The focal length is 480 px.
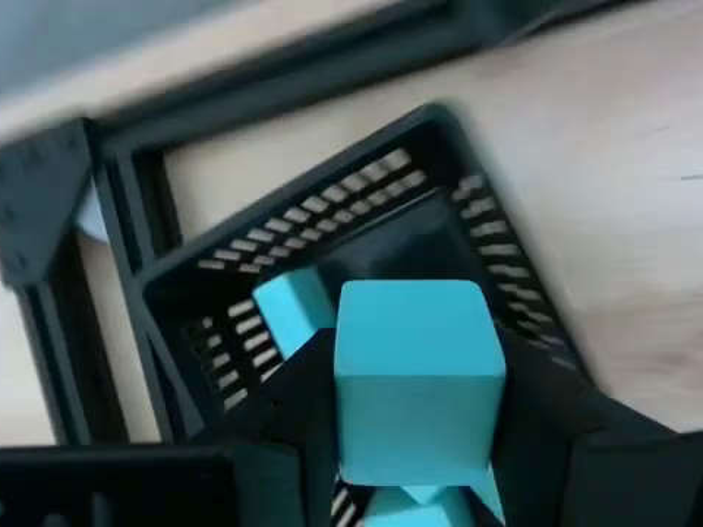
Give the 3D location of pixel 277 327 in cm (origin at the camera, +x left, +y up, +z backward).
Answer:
(2.9, -2.5, -18.6)

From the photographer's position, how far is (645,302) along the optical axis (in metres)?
0.161

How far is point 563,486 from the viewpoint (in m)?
0.063

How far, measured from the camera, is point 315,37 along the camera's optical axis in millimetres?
172

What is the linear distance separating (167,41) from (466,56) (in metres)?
0.125

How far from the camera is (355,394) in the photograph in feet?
0.268

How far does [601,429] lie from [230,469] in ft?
0.155

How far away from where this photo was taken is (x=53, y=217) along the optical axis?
196mm

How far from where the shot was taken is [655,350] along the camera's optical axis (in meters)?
0.161

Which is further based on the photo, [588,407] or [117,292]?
[117,292]

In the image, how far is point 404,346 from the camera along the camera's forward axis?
86mm

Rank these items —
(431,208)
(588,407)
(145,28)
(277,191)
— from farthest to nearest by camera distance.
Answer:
(145,28) → (431,208) → (277,191) → (588,407)

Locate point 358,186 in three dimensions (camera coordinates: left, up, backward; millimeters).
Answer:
(-2, 25, -157)

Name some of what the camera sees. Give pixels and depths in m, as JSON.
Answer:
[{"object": "light blue block", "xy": [415, 384], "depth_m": 0.081}]

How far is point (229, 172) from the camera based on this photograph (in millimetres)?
200

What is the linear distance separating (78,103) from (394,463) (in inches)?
8.42

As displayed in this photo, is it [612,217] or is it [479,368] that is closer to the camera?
[479,368]

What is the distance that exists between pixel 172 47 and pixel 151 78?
1.6cm
